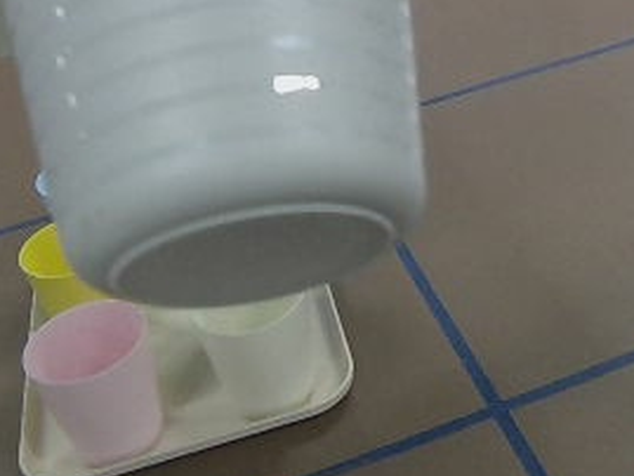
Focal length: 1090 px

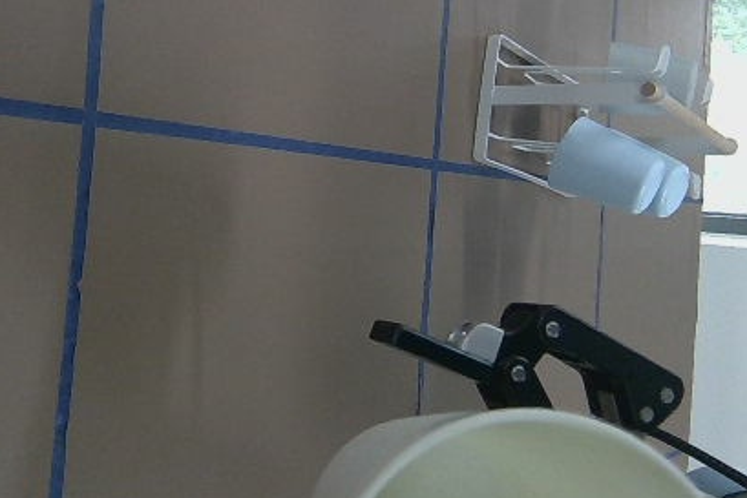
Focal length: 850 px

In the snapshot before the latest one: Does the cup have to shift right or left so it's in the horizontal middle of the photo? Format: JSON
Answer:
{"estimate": "right"}
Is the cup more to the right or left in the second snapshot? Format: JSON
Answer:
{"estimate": "right"}
